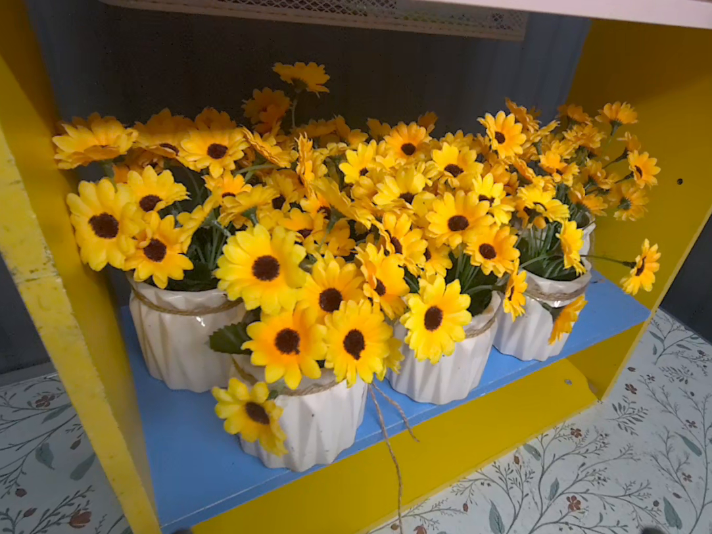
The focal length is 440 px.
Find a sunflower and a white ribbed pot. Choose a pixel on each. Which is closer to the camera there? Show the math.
Sunflower: pixel (258, 271), depth ≈ 19.3 cm
White ribbed pot: pixel (521, 339), depth ≈ 38.3 cm
Compare the depths: 19.3 < 38.3
Closer: sunflower
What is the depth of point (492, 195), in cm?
28.2
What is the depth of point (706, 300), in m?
0.762
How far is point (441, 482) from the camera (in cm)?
44.3
